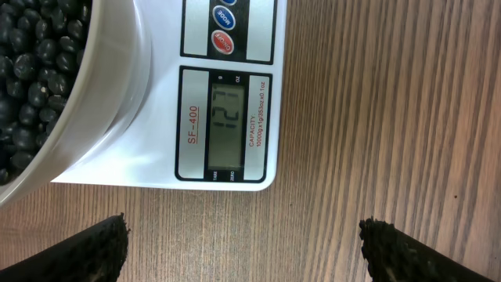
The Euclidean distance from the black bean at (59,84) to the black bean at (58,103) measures 0.8 cm.
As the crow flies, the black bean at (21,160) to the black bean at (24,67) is 4.0 cm.
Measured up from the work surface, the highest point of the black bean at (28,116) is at 6.0 cm.
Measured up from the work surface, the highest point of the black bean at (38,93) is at 6.1 cm.
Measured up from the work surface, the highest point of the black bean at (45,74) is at 6.0 cm.
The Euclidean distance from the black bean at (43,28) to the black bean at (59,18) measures 0.8 cm.
